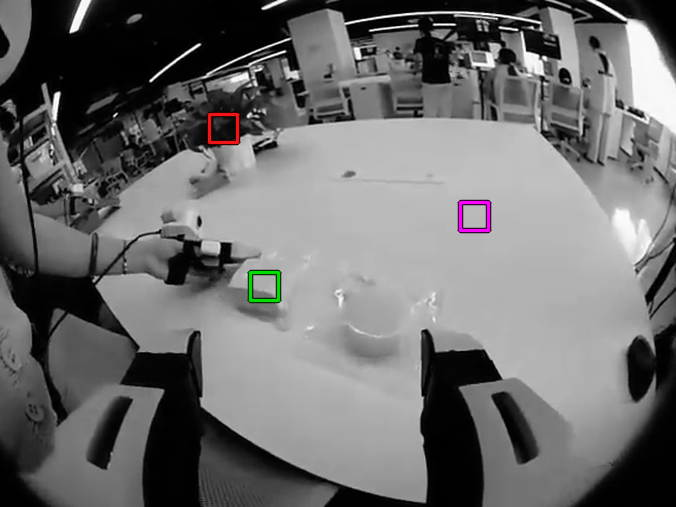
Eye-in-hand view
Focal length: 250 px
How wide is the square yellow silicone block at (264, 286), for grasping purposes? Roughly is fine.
10 centimeters

